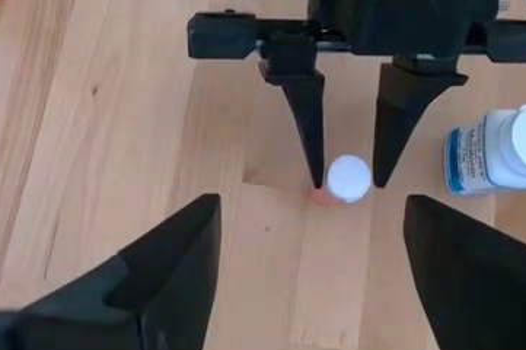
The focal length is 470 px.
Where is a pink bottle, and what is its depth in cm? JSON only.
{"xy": [346, 180], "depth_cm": 27.4}
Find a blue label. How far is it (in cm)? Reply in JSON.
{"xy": [469, 159], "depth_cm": 30.9}
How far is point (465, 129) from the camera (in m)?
0.324
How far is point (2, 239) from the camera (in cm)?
30.0
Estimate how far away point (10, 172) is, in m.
0.310
